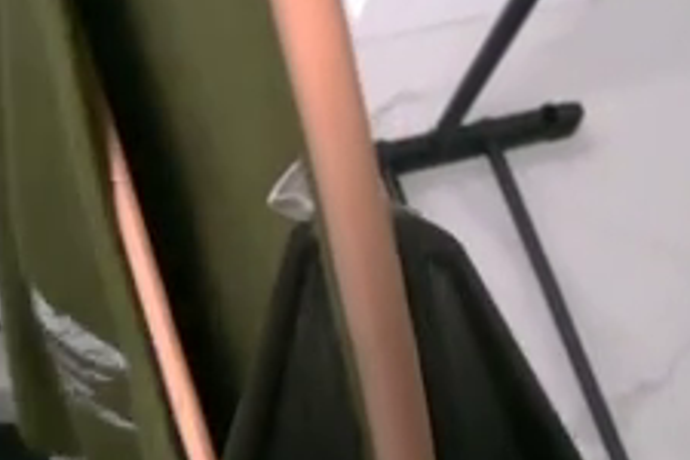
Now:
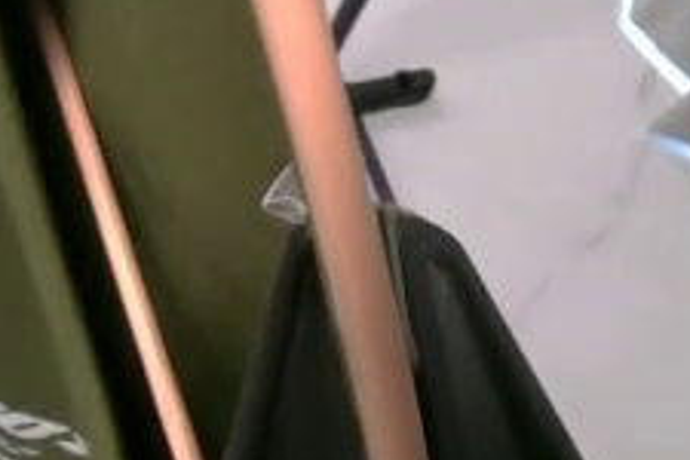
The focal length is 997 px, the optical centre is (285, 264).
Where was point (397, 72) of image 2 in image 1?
[542, 105]
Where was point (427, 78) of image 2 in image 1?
[574, 111]
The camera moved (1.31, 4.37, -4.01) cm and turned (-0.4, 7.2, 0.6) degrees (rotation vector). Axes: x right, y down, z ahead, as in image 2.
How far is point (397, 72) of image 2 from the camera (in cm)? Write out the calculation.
Same point in image 1: (542, 105)
Lens distortion: small
With the camera's turn undone = (542, 105) rotated by (0.4, -7.2, -0.6) degrees = (410, 100)
Shift in y = 100 - 72 = 28 px
Pixels from centre = 100 - 264 = -164 px
Depth = (focal length × move down - pixels from centre × move ahead) / shift = (997 × 4.37 - (-164) × (-4.01)) / 28 = (4356.89 - 657.64) / 28 = 3699.25 / 28 = 132.1 cm
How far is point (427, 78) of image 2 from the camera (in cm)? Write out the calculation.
Same point in image 1: (574, 111)
Lens distortion: small
With the camera's turn undone = (574, 111) rotated by (0.4, -7.2, -0.6) degrees = (441, 106)
Shift in y = 106 - 78 = 28 px
Pixels from centre = 106 - 264 = -158 px
Depth = (focal length × move down - pixels from centre × move ahead) / shift = (997 × 4.37 - (-158) × (-4.01)) / 28 = (4356.89 - 633.58) / 28 = 3723.31 / 28 = 133.0 cm
